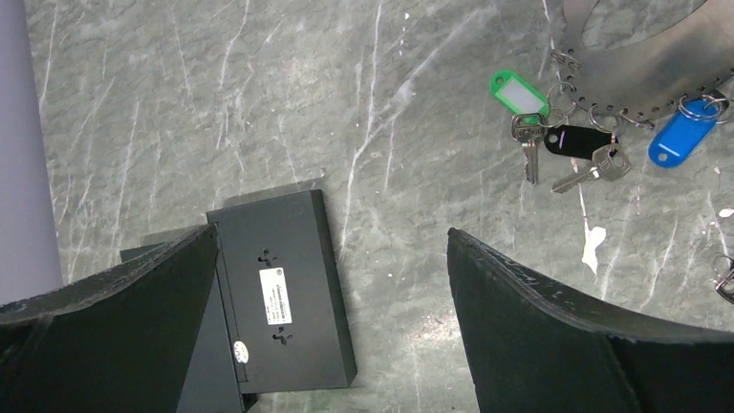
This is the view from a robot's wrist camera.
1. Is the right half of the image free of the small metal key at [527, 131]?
no
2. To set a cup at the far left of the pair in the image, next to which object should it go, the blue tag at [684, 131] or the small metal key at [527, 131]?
the small metal key
